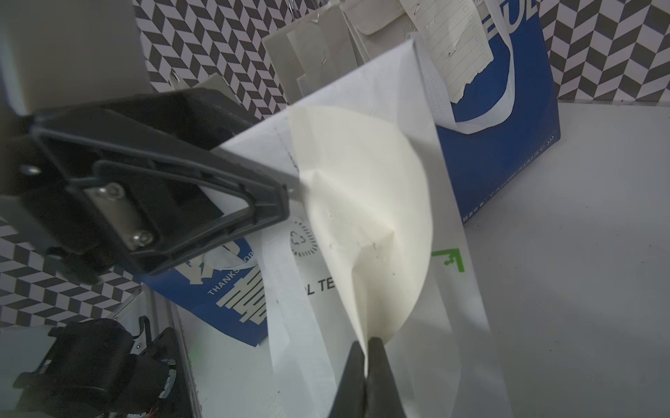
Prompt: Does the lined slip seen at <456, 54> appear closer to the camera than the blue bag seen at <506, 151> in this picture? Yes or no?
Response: Yes.

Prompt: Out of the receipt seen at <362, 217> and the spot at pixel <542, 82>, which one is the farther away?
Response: The spot at pixel <542, 82>.

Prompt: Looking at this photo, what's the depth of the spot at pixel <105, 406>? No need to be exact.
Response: 28cm.

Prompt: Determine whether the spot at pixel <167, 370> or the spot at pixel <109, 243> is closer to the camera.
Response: The spot at pixel <109, 243>.

